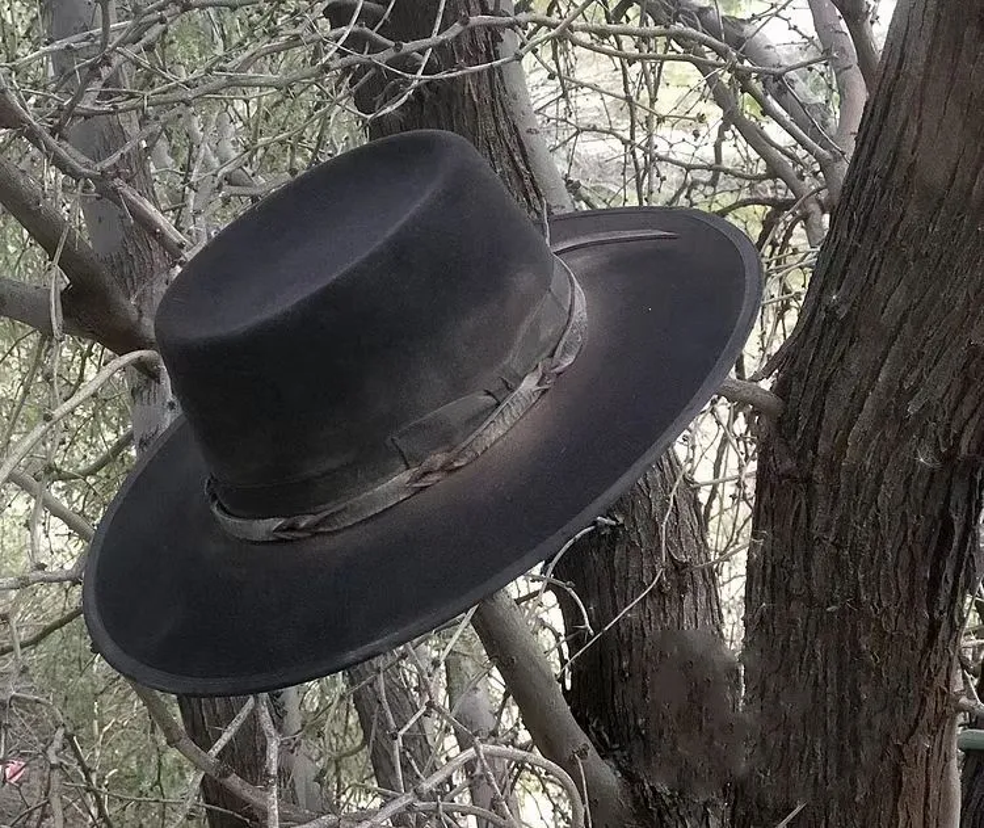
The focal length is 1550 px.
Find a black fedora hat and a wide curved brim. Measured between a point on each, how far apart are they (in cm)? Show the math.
Black fedora hat: pixel (398, 410), depth ≈ 71.0 cm
Wide curved brim: pixel (445, 528), depth ≈ 72.6 cm
Offset across the image ≈ 5.9 cm
Depth offset = 72.6 - 71.0 = 1.6 cm
Total distance = sqrt(offset across the image^2 + depth offset^2) = sqrt(5.9^2 + 1.6^2) = 6.1 cm
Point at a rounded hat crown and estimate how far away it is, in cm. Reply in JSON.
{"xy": [357, 320], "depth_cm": 69.3}
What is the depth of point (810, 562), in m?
0.87
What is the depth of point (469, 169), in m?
0.76
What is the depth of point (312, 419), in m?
0.70
